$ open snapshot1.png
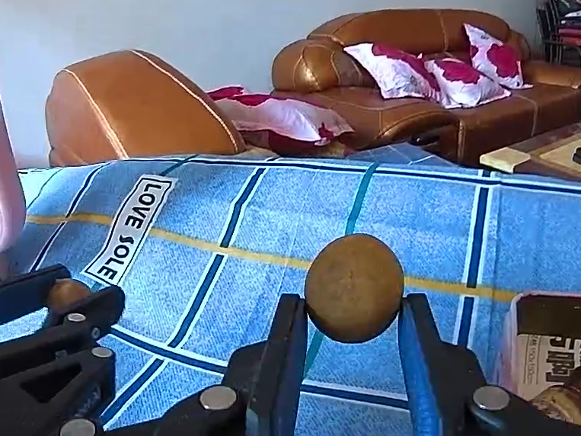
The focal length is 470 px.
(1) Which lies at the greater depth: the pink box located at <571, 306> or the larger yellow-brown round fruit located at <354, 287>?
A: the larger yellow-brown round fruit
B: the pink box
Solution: B
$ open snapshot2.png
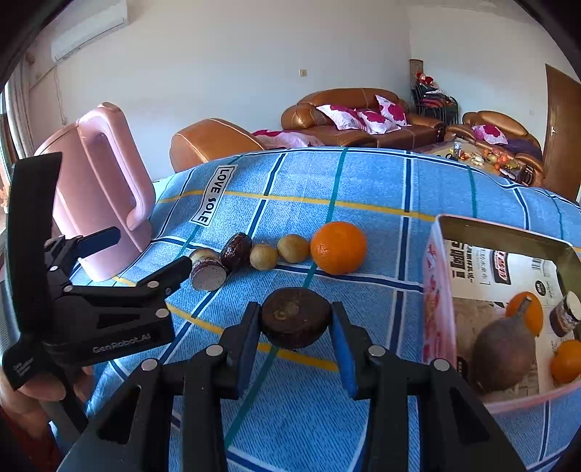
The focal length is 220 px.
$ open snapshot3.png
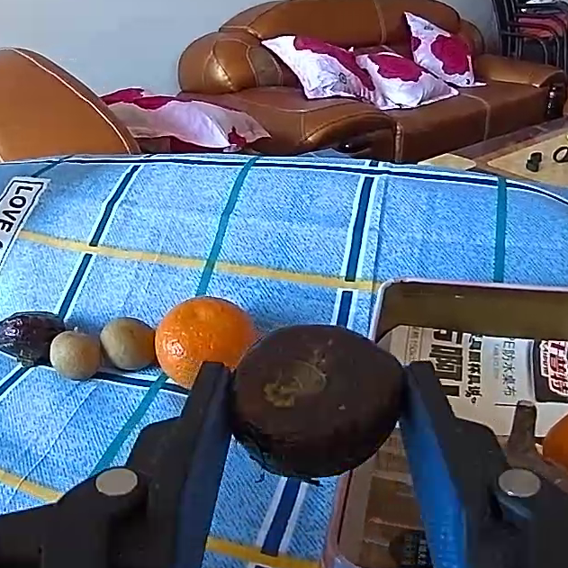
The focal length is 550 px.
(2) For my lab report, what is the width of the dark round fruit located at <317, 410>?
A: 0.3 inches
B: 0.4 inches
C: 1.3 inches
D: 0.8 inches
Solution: C
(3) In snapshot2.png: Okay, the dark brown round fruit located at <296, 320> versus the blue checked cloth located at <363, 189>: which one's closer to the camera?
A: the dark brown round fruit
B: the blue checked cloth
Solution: A
